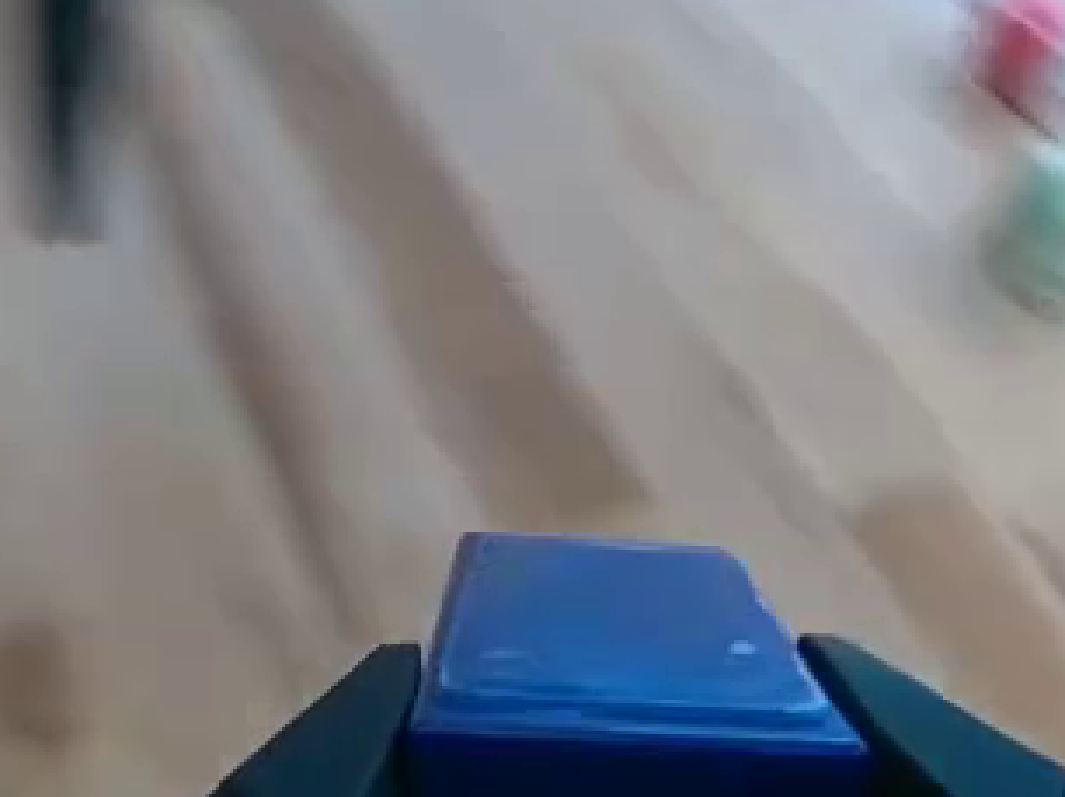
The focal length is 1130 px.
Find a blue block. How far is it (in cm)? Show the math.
Pixel: (635, 718)
Opposite edges: (409, 718), (864, 748)
Apparent span = sqrt((864 - 409)**2 + (748 - 718)**2) = 456 px
Real span ~ 3.4 cm
Depth = focal length * real span / apparent span = 1130 * 3.4 / 456 = 8.4 cm
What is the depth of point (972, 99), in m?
0.401
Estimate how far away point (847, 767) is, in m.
0.083
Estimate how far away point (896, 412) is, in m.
0.318
